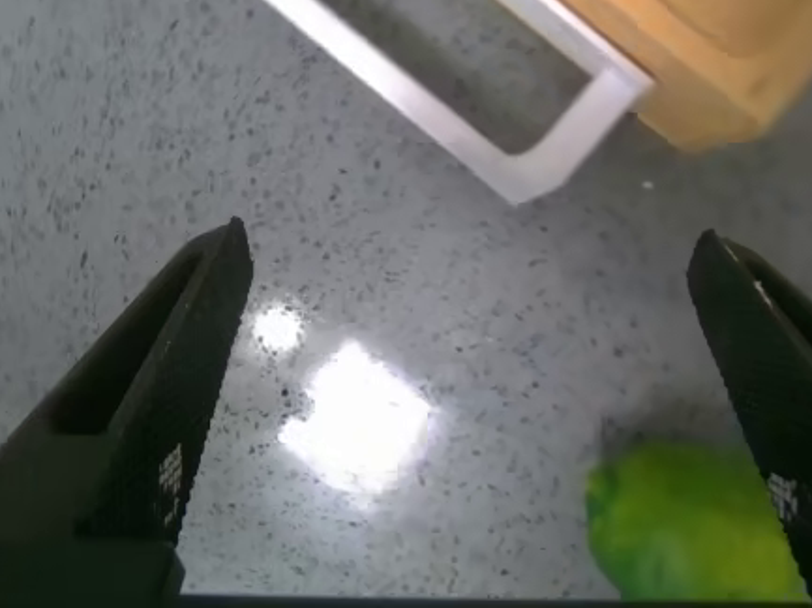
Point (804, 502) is 6.4 in above the countertop.
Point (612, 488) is 1.5 in above the countertop.
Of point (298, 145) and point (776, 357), point (298, 145) is lower.
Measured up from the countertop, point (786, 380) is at 6.1 in.
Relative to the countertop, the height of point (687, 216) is 0.0 in.
